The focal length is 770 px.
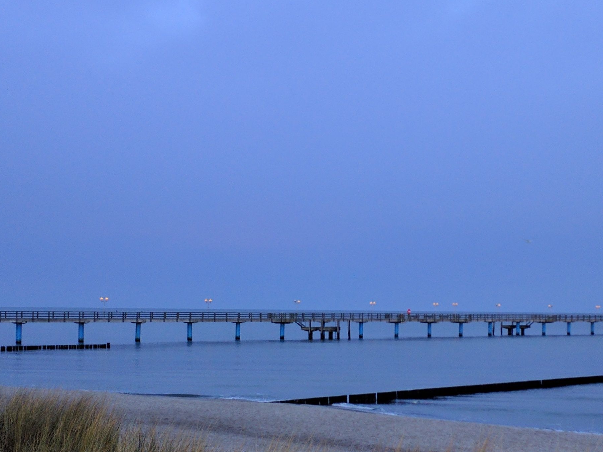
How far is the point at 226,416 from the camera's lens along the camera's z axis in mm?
17612

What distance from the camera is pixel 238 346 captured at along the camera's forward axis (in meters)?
79.8

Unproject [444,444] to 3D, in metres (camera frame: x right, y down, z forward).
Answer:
(2.64, 4.06, 13.65)

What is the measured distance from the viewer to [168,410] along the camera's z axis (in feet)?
61.0

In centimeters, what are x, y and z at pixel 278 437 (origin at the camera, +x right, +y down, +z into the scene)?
(-40, 394, 1397)

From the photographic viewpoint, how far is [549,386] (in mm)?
31281

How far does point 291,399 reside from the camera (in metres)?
27.7

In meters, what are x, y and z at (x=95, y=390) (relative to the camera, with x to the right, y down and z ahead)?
(-7.99, 6.58, 30.71)

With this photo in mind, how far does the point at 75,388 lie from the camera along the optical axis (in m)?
33.0

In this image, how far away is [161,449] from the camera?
8108 millimetres

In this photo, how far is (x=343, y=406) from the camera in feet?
75.8

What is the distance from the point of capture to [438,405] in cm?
2454
